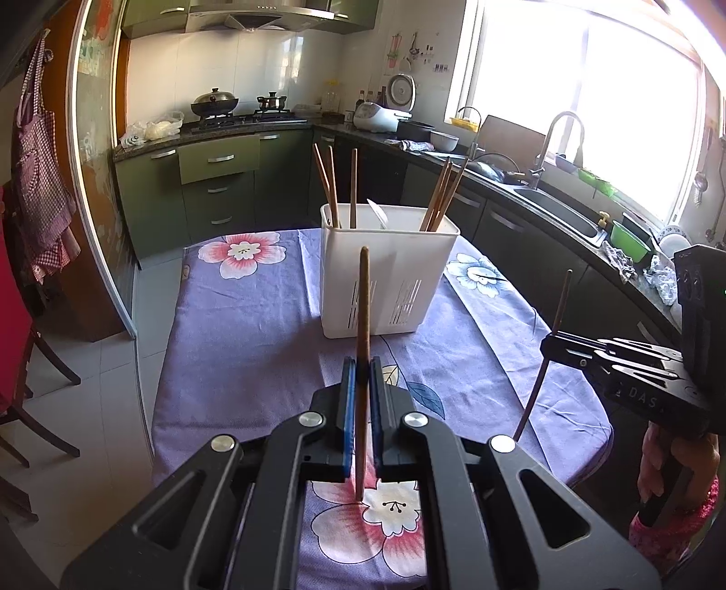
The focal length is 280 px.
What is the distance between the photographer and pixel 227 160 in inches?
51.64

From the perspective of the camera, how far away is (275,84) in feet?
5.43

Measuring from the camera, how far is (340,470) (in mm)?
65

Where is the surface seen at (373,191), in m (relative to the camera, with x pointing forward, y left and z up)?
(1.323, -0.062, 0.528)

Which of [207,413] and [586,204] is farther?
[586,204]

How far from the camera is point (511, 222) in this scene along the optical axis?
788 mm

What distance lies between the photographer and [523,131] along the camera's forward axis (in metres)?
1.06

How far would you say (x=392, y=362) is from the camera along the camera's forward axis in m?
0.34

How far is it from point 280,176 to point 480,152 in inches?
48.77

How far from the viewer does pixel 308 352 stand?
13.17 inches

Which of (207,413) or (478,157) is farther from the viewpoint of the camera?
(478,157)

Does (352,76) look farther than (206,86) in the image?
Yes

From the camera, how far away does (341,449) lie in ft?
0.23

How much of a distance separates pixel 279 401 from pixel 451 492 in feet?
0.86

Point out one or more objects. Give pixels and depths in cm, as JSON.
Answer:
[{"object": "white utensil holder", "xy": [386, 277], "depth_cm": 30.0}, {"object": "purple tablecloth", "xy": [236, 318], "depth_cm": 35.8}]

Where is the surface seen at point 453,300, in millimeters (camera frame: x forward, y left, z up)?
(451, -155, -5)

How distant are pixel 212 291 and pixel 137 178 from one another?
4.611 ft

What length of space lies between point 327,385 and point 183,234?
67.84 inches
